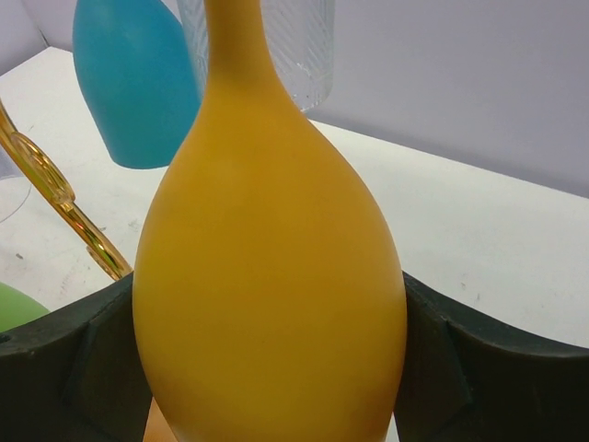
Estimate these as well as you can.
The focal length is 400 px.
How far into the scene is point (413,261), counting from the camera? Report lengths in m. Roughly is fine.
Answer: 0.40m
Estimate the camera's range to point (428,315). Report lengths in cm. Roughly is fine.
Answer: 10cm
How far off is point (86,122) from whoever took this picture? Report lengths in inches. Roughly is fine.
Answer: 23in
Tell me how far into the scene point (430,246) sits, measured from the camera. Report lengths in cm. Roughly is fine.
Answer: 41cm
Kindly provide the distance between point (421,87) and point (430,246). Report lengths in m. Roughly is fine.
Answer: 0.19m
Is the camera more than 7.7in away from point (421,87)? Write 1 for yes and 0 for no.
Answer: 1
